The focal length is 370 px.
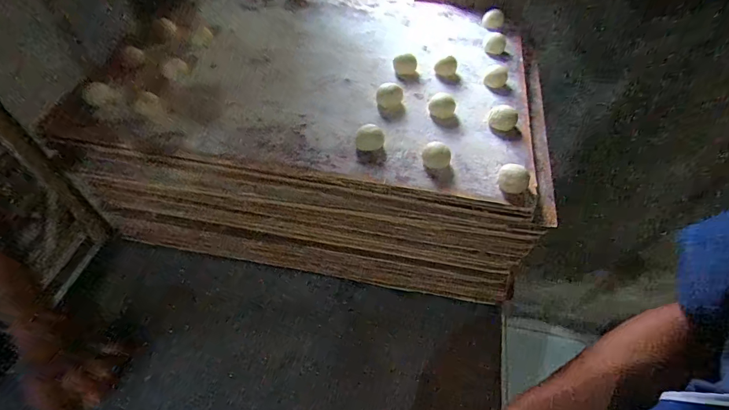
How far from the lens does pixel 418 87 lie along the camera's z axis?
0.522 metres

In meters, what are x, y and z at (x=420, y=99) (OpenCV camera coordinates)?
(0.076, -0.141, 0.503)

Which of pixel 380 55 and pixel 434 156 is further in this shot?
pixel 380 55

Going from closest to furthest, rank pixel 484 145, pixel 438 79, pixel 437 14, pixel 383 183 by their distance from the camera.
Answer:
pixel 383 183, pixel 484 145, pixel 438 79, pixel 437 14

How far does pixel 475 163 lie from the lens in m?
0.432

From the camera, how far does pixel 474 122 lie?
0.478 metres

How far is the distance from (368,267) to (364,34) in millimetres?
379

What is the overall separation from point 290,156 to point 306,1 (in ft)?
1.334

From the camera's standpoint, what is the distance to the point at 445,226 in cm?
44.4

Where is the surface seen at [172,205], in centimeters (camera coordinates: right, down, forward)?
(-27.1, 0.0, 52.7)

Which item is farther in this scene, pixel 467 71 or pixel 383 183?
pixel 467 71

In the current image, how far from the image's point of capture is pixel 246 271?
22.47 inches

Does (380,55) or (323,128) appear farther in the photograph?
(380,55)

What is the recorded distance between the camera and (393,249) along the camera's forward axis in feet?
1.647

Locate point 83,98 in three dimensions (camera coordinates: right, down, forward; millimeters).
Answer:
(-369, -140, 490)

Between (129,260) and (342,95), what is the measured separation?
0.389 meters

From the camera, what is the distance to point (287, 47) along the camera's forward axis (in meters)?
0.570

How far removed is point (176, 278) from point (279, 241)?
17.0 centimetres

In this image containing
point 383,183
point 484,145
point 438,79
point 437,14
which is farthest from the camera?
point 437,14

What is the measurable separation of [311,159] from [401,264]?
0.657 feet

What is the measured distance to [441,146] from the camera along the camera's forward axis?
1.432 feet

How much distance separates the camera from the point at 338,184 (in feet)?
1.384

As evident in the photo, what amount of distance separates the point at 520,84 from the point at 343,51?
26.9 cm
